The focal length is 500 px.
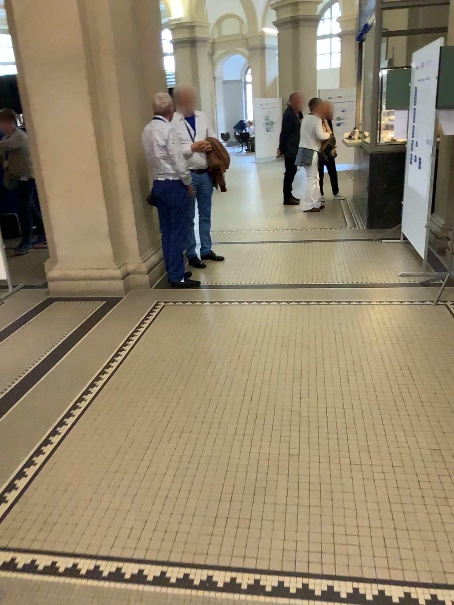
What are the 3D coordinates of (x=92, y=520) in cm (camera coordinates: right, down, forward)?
(-53, 86, 197)

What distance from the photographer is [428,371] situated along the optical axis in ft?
9.55

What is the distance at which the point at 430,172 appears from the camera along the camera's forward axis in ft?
14.4

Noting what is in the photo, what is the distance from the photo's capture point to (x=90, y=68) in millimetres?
4027

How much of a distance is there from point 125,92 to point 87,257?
147 cm

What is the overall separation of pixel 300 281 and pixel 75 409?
249 centimetres

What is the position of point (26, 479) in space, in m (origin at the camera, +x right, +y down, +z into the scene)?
(-0.89, 0.79, 2.22)

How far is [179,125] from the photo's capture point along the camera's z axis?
4.38 metres

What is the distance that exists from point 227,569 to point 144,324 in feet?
7.75

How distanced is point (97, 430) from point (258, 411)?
83cm

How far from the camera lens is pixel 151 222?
4992mm

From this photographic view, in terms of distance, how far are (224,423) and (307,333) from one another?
3.95 feet

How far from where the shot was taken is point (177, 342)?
3.50 meters

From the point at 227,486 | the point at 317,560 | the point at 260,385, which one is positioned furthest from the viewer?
the point at 260,385

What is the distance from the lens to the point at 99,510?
2016 millimetres

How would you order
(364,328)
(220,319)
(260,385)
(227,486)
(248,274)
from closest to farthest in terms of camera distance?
(227,486)
(260,385)
(364,328)
(220,319)
(248,274)

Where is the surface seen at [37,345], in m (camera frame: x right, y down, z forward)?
(-1.36, 0.32, 3.61)

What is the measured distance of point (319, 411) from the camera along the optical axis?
2594mm

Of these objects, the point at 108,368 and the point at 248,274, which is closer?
the point at 108,368

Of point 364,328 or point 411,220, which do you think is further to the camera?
point 411,220

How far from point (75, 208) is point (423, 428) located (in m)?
3.33

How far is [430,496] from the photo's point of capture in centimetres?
198

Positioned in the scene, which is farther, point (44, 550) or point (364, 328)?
point (364, 328)
